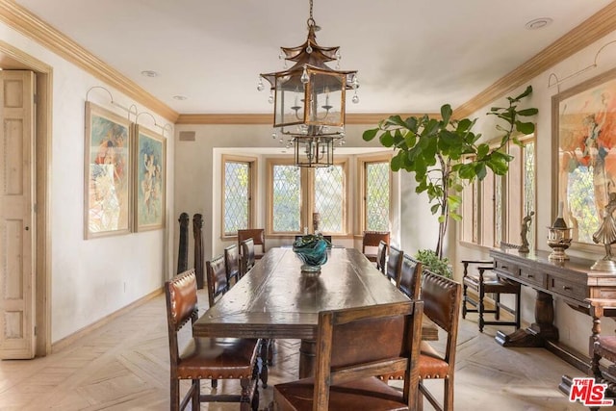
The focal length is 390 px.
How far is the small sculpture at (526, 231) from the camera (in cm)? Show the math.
Endpoints: (528, 211), (522, 253)
Physical span ≈ 38.8 cm
Span in pixels = √((528 - 522)² + (253 - 211)²) = 42 px
Distance = focal length × physical span / span in pixels = 390 × 38.8 / 42 = 360.3 cm
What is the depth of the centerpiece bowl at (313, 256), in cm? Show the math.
Endpoints: (310, 234), (310, 273)
Physical span ≈ 27.5 cm
Span in pixels = 273 - 234 = 39 px
Distance = focal length × physical span / span in pixels = 390 × 27.5 / 39 = 275.0 cm
